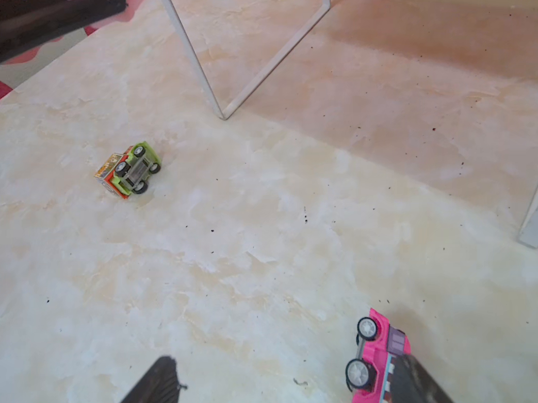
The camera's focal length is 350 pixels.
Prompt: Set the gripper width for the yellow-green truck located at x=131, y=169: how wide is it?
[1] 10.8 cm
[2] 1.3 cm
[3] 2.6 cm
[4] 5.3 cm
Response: [4]

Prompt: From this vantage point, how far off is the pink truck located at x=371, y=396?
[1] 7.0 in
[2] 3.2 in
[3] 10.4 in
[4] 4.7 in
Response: [1]

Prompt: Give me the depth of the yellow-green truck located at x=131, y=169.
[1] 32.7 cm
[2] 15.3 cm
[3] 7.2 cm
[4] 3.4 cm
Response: [1]

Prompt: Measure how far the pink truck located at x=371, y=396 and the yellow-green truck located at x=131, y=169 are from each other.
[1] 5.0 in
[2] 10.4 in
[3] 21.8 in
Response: [2]

